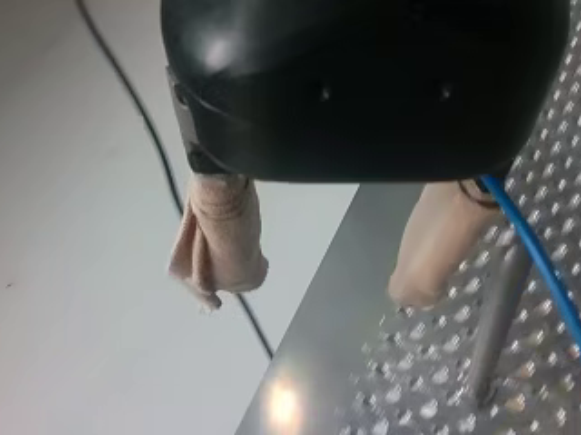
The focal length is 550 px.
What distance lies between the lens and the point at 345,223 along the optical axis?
369mm

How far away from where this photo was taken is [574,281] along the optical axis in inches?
12.46

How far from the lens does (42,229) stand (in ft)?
2.562

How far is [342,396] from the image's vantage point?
0.994 feet

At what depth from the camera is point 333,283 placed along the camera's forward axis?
345mm

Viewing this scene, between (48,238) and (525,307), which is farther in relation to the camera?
(48,238)

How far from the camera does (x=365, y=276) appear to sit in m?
0.343

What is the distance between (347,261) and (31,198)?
62.1 cm

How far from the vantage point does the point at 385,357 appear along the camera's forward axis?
1.021ft

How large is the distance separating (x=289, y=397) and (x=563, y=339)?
154 mm

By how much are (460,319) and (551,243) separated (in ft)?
0.250

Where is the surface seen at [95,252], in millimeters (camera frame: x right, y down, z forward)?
(-263, 48, 751)

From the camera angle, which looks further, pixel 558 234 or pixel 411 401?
pixel 558 234

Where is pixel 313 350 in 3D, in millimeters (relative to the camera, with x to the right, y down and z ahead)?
(13, 78, 322)

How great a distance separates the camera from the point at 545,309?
310 millimetres

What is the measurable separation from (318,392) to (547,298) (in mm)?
142

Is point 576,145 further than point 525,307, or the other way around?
point 576,145

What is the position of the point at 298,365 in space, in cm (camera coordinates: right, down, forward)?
(0.5, 8.6, 31.8)

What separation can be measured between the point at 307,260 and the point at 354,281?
0.036m

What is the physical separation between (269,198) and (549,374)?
210 millimetres

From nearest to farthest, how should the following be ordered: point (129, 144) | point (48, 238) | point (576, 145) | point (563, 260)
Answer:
point (563, 260), point (576, 145), point (48, 238), point (129, 144)

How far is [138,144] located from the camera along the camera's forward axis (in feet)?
2.766

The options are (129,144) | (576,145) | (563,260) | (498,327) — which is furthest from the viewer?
(129,144)
